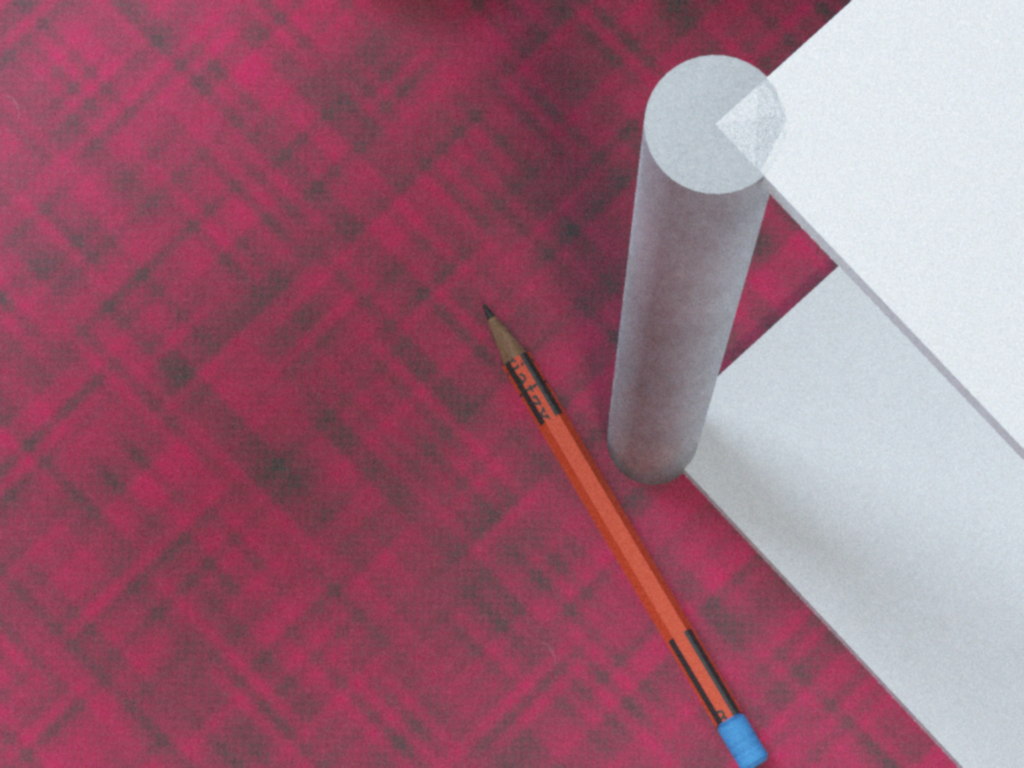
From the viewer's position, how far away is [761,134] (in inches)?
22.38

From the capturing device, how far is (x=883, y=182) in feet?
1.861

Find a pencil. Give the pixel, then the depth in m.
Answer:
(628, 548), 0.878 m

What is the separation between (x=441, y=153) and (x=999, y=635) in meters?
0.176

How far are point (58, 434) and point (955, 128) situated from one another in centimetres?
37.0

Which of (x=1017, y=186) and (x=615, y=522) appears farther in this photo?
(x=615, y=522)

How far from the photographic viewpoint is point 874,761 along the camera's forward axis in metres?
0.877

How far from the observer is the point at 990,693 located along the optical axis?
87.2 cm

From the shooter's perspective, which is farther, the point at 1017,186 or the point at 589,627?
the point at 589,627

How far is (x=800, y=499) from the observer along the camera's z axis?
880 mm

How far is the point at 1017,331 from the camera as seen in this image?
0.563 m

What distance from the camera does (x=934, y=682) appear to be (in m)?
0.873

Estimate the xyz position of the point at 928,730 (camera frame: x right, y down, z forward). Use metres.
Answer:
(0.097, 0.081, 0.871)

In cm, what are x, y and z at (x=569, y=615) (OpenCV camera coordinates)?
(1.4, 5.5, 88.3)

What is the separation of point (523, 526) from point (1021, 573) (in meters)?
0.118

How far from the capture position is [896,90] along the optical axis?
56.9cm

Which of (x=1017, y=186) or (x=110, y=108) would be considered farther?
(x=110, y=108)

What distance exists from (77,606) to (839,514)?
18.1 centimetres
